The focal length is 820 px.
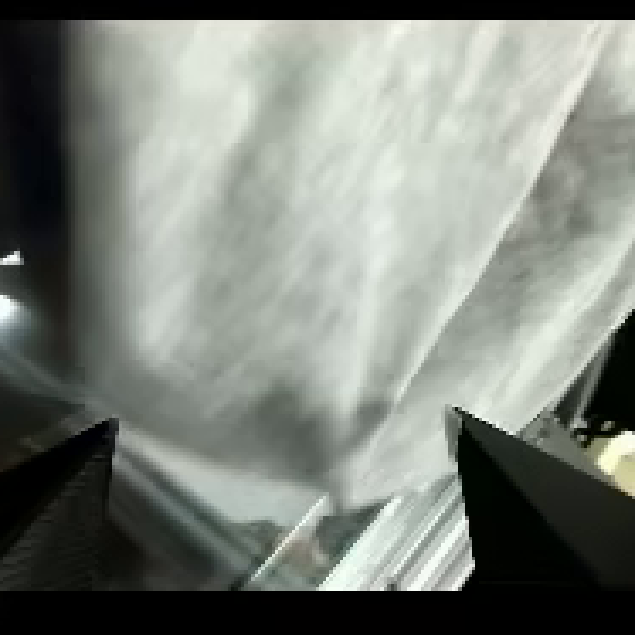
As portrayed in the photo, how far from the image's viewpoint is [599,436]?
759 mm

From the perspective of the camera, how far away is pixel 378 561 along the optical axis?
1.352 ft

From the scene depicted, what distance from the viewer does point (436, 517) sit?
18.33 inches

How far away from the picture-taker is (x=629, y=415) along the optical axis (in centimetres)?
67.4

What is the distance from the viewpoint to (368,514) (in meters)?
0.357

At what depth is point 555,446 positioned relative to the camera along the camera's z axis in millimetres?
526
